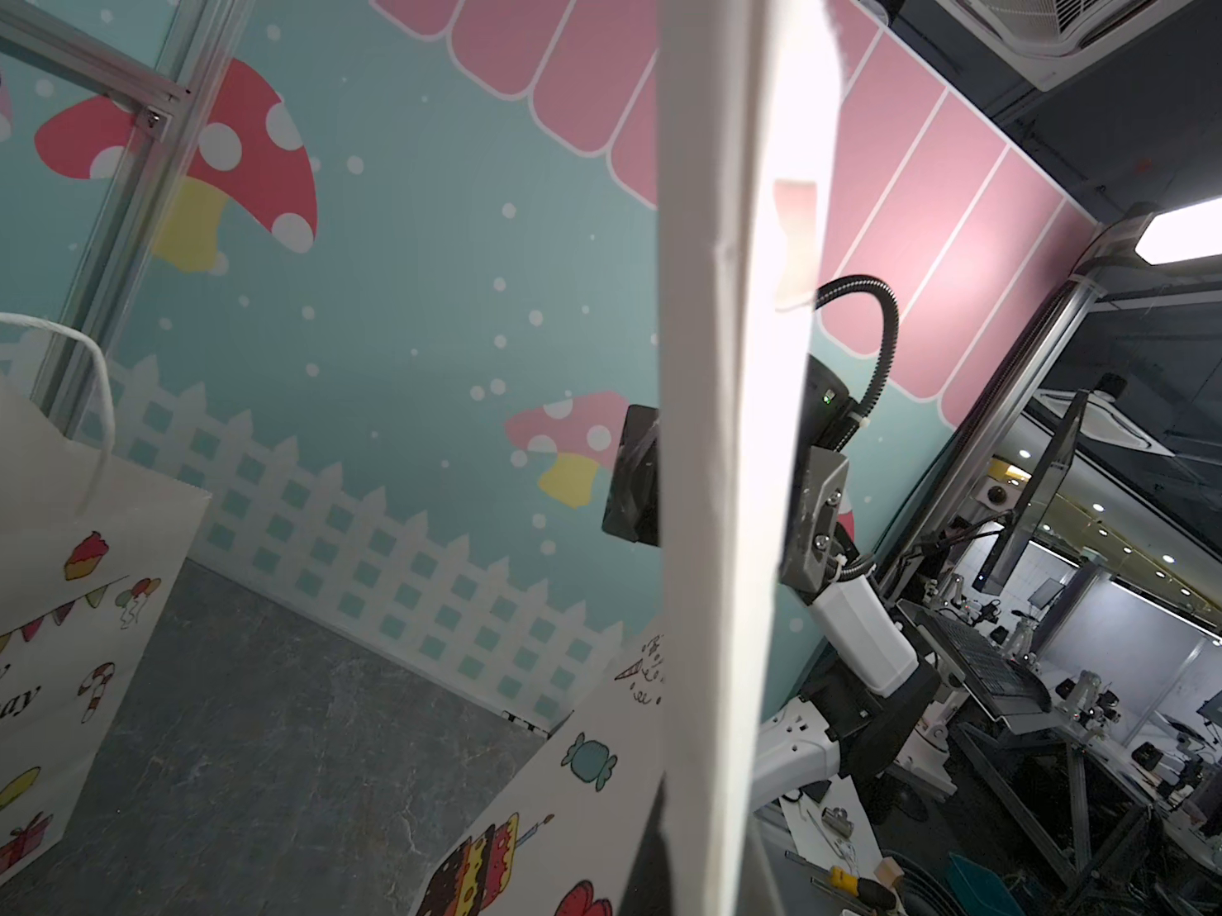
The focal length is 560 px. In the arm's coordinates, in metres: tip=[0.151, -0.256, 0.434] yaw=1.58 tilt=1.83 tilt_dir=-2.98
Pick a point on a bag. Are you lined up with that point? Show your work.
Bag: at (40, 538)
Where the gripper would land if lowered straight down: below the picture
Gap right in the picture ≈ -0.267 m
Gap up in the picture ≈ 0.168 m
Picture right, in the arm's axes = (cos(yaw), sin(yaw)) = (cos(1.58), sin(1.58)) = (-0.009, 1.000)
Picture up, in the arm's axes = (-sin(yaw), cos(yaw)) = (-1.000, -0.009)
Move = gap right · picture right + gap up · picture up = -0.267 · (-0.009, 1.000) + 0.168 · (-1.000, -0.009) = (-0.166, -0.269) m
New position = tip + move = (0.151, -0.256) + (-0.166, -0.269) = (-0.015, -0.525) m
Distance to move = √((-0.166)² + (-0.269)²) = 0.316 m
Lined up (within 0.02 m)? 0.316 ≥ 0.02, so no
